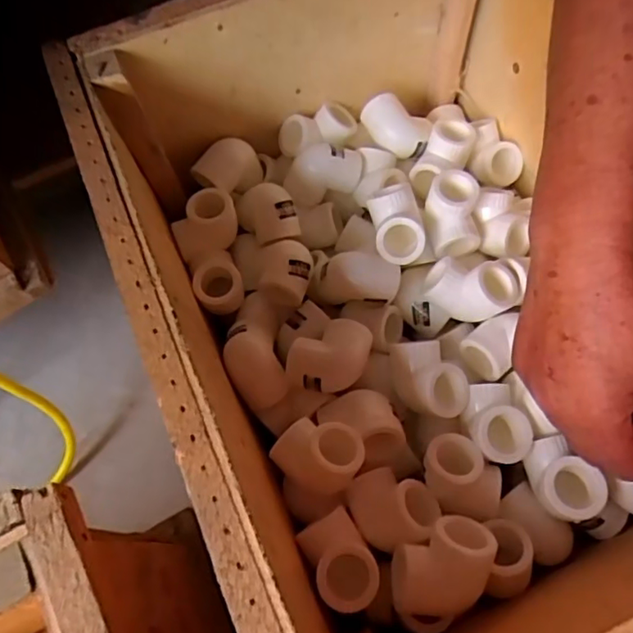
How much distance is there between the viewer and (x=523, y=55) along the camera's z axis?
0.391 meters

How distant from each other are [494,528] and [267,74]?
34.4cm

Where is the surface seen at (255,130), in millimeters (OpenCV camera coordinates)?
(-50, -153, 460)

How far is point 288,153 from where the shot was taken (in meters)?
0.464

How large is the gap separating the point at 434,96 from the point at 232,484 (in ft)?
1.260

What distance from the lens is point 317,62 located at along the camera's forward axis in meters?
0.419

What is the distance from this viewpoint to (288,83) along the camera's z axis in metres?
0.431

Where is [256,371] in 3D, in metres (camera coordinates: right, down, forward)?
(-0.041, 0.037, 0.392)

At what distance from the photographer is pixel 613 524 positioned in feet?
1.184

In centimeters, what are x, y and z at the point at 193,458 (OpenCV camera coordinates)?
(-5.1, 5.9, 24.2)

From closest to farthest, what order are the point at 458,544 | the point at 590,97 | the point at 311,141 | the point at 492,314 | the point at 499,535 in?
the point at 590,97
the point at 458,544
the point at 499,535
the point at 492,314
the point at 311,141

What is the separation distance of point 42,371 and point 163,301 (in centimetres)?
32.0

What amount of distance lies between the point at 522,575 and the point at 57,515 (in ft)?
0.803

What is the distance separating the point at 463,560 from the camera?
0.299 m

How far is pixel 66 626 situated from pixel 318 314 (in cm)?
24.6

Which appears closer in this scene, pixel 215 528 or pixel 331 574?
pixel 215 528

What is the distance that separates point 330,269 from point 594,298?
0.192m

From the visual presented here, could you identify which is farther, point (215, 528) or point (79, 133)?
point (79, 133)

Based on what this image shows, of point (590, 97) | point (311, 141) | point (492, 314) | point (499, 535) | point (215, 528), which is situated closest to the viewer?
point (215, 528)

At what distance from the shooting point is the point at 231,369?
1.290ft

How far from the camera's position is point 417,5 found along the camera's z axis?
16.11 inches

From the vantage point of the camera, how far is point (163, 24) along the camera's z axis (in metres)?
0.352
